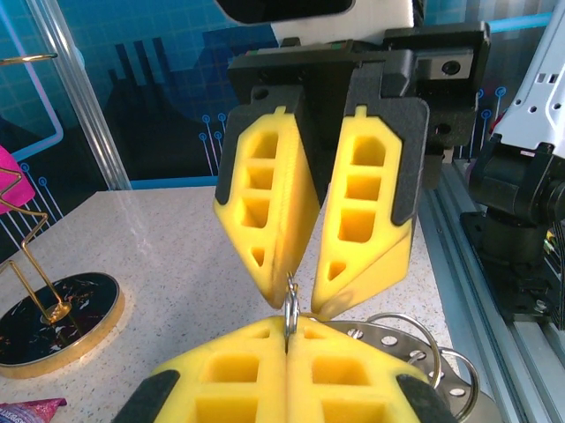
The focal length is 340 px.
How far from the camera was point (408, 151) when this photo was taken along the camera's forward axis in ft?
0.330

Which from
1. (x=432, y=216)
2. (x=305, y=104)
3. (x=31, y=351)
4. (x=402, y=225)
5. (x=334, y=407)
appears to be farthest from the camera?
(x=432, y=216)

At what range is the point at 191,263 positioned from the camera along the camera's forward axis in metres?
0.515

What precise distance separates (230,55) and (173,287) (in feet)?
1.502

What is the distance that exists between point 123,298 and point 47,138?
441mm

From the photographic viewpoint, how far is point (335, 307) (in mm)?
102

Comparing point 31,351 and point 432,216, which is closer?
point 31,351

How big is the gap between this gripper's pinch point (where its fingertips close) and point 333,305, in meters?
0.017

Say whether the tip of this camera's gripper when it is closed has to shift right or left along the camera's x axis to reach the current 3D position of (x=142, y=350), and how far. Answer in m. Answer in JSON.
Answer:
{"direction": "left", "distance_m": 0.160}

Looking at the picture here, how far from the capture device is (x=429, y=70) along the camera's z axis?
4.77 inches

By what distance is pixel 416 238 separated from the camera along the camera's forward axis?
48.7cm

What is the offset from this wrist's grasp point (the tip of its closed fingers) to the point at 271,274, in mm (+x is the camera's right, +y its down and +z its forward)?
(-5, -14, 14)

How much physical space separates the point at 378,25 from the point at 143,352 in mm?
394

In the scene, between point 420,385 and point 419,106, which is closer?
point 420,385

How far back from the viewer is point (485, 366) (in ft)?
1.035

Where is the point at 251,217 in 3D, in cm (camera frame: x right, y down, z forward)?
(-1.1, 0.2, 12.0)

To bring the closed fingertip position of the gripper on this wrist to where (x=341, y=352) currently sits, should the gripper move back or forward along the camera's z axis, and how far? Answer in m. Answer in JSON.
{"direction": "back", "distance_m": 0.021}

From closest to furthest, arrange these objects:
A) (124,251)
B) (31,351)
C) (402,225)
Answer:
(402,225) < (31,351) < (124,251)

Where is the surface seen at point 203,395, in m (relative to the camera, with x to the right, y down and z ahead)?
(-0.014, 0.032, 0.059)

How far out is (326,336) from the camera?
79mm

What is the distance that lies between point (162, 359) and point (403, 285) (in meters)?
0.287

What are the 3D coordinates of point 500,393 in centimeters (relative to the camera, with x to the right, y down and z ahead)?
(18.7, 15.7, 29.1)

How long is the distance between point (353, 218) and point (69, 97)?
32.97 inches

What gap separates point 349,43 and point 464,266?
15.27 inches

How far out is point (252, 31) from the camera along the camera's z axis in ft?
2.093

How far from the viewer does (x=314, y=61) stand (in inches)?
4.75

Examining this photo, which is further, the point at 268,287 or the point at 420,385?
the point at 268,287
